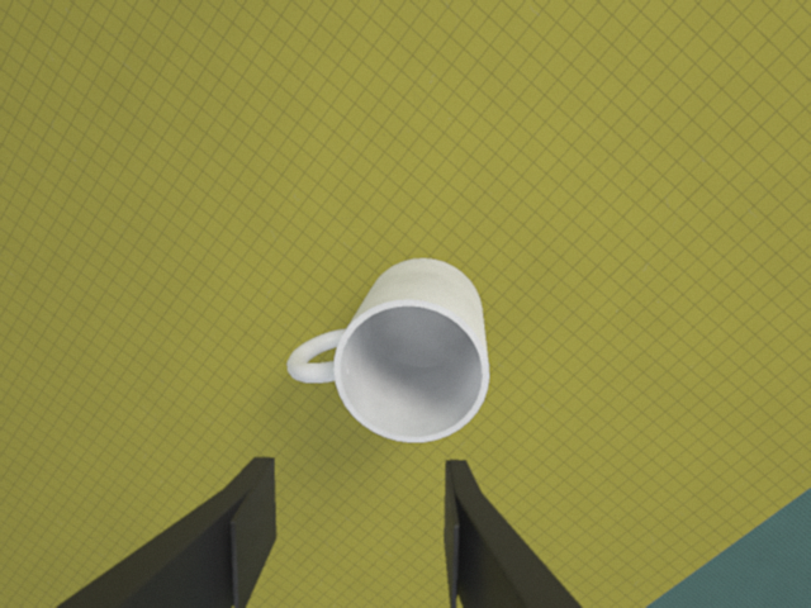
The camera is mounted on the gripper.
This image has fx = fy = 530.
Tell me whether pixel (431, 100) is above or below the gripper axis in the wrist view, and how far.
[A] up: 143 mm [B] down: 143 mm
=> A
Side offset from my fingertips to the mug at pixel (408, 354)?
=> right: 11 mm
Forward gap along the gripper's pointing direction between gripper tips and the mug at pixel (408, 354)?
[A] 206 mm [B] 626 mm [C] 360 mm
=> A
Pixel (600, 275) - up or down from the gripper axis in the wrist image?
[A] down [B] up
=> B
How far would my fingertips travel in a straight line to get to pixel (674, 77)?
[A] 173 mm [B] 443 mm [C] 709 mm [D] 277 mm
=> D
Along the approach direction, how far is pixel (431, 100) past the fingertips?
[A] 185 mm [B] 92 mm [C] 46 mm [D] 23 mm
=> A
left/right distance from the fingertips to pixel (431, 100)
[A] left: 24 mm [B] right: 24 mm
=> B
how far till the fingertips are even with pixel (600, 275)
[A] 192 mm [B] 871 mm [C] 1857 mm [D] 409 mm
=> A
